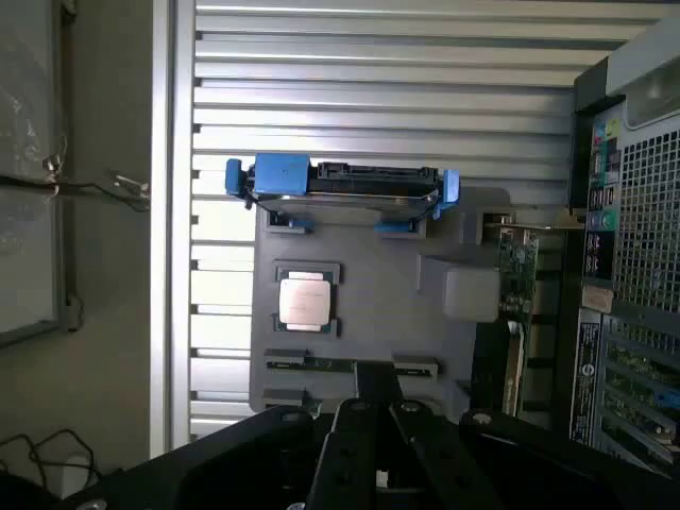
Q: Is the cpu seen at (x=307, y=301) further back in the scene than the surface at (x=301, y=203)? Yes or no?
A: yes
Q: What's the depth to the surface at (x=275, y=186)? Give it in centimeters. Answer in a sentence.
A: The surface at (x=275, y=186) lies at roughly 20.5 cm from the camera.
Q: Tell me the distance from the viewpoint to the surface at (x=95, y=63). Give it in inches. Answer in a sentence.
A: Measured from the camera, the surface at (x=95, y=63) is 45.8 in away.
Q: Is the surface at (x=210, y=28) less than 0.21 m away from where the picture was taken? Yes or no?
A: no
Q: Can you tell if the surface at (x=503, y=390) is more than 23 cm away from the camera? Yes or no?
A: yes
